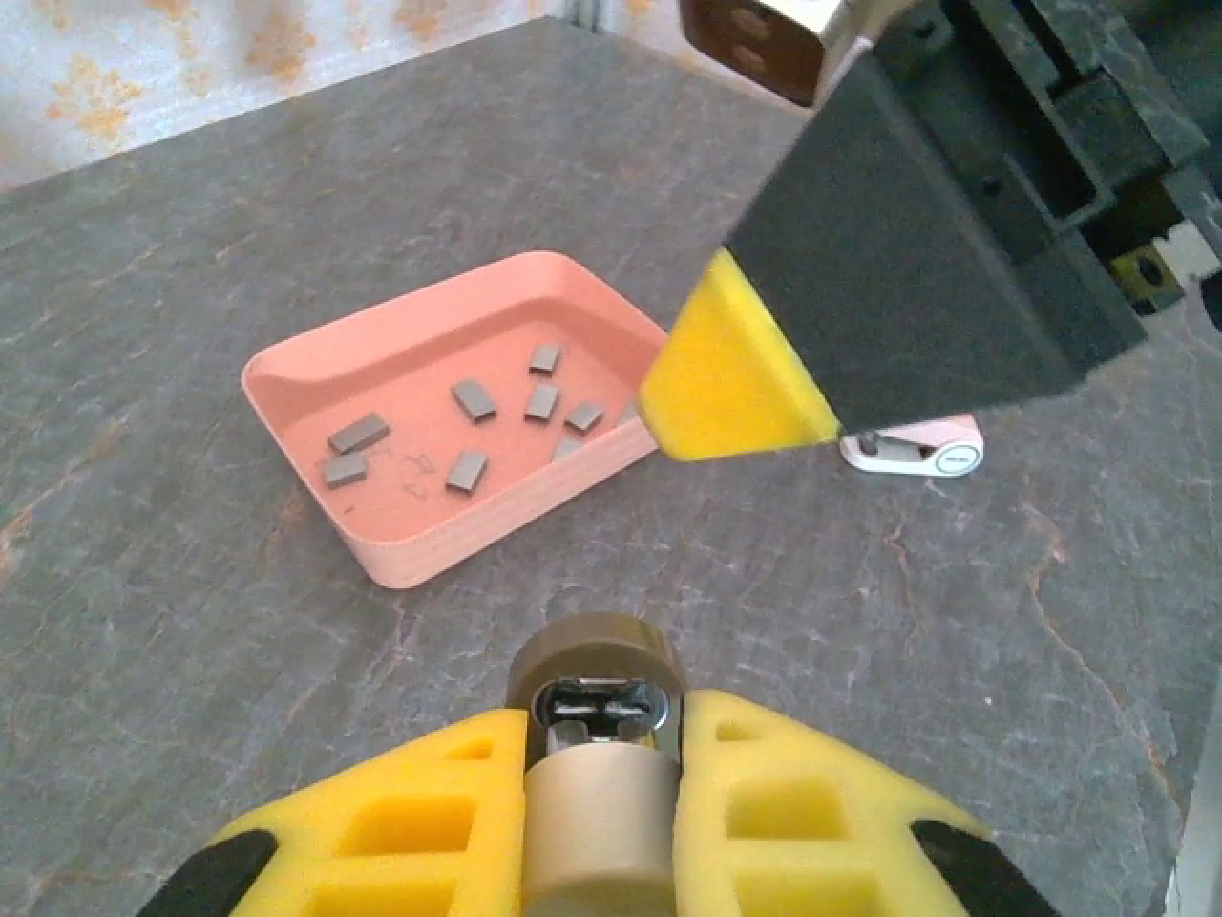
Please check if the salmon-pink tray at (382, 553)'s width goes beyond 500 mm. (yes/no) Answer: no
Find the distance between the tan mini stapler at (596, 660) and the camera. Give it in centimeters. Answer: 9.2 cm
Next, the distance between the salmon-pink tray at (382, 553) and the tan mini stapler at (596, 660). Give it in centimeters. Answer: 20.7 cm
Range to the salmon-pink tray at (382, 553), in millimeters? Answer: 282 mm
